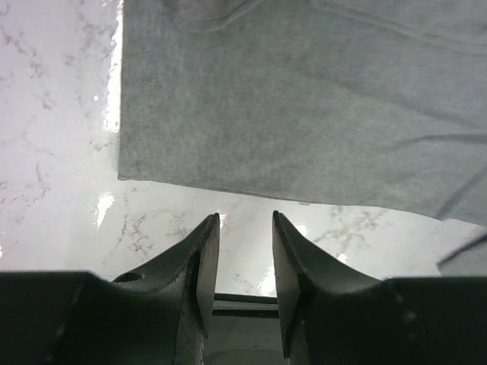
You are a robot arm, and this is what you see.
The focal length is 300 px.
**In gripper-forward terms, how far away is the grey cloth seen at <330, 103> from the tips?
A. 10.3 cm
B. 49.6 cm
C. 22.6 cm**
A

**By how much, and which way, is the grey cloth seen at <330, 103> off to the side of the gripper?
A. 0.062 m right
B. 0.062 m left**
A

